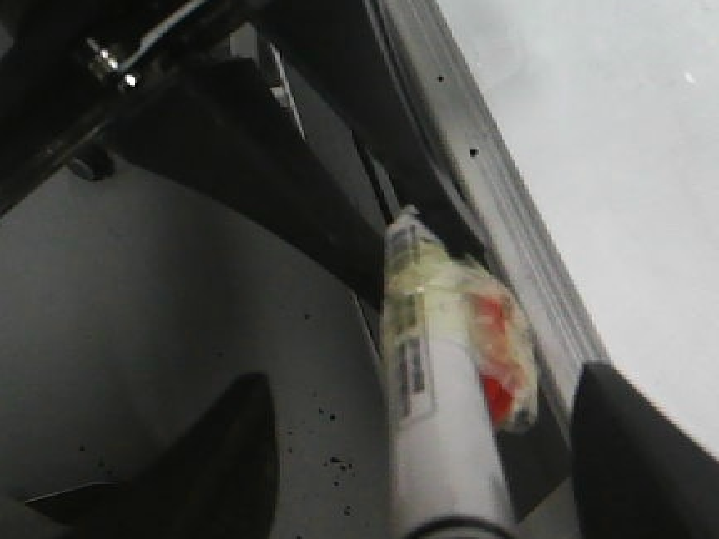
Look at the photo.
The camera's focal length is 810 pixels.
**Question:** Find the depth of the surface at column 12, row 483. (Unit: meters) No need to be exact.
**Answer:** I'd say 1.10 meters.

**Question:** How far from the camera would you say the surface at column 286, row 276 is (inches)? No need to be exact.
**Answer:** The camera is 49 inches from the surface at column 286, row 276.

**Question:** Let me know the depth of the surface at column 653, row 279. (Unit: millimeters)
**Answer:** That's 224 millimeters.

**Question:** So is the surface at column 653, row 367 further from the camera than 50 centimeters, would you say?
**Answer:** No

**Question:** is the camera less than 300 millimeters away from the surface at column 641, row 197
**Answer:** Yes

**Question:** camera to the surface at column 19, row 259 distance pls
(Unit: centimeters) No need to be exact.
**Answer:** About 125 centimeters.

